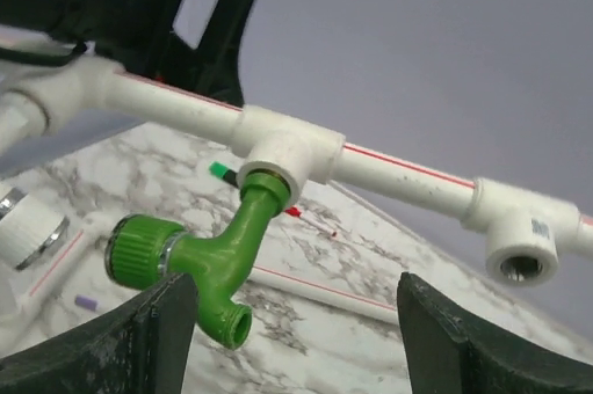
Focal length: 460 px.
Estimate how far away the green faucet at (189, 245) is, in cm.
21.7
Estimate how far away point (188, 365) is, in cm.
56.5
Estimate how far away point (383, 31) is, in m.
0.690
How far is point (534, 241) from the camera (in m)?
0.241
